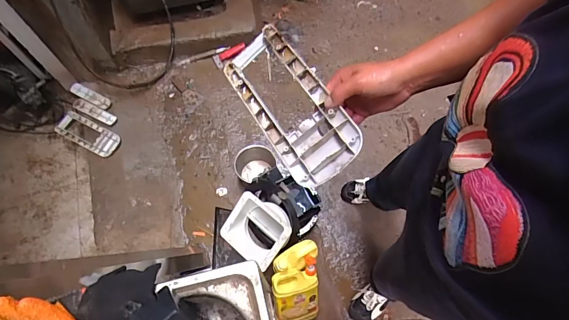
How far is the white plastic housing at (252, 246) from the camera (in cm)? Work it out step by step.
Edges: (231, 210), (283, 247)
True span ≈ 20.5 cm
Span in pixels = √((283 - 231)² + (247 - 210)²) = 64 px
Focal length ≈ 360 px
Depth = focal length · true span / span in pixels = 360 · 20.5 / 64 = 115.3 cm
